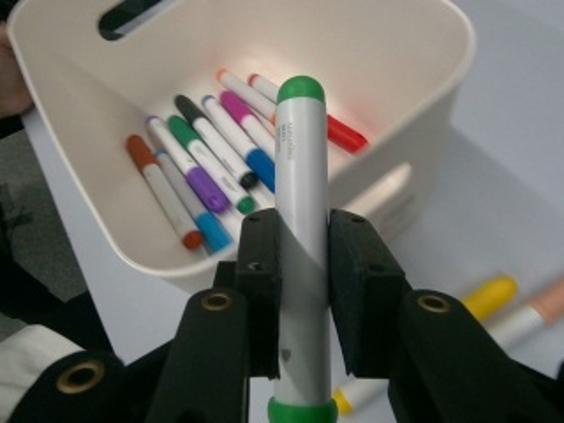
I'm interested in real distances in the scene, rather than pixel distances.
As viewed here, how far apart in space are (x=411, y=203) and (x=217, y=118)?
0.187 m

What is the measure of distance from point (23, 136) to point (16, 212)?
36.5 cm

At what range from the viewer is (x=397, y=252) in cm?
27.7

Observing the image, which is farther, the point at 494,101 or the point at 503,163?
the point at 494,101

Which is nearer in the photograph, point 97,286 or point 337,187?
point 337,187

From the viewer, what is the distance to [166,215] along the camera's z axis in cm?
29.8

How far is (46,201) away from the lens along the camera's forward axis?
1.292m

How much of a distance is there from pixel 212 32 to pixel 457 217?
0.264m

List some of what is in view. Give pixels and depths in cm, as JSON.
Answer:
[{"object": "green-capped white marker", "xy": [300, 201], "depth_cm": 10.4}]

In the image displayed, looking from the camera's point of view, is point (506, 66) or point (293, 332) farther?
point (506, 66)

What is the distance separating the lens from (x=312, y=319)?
93 mm

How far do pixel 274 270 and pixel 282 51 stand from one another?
319mm

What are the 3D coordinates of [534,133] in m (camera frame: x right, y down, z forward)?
(0.191, -0.059, 0.297)

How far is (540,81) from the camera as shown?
0.315m

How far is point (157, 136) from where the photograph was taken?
1.133 ft

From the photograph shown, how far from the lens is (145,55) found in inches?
12.98

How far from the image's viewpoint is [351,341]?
0.078 meters

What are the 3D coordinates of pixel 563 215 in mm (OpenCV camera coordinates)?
(190, 3, 266)
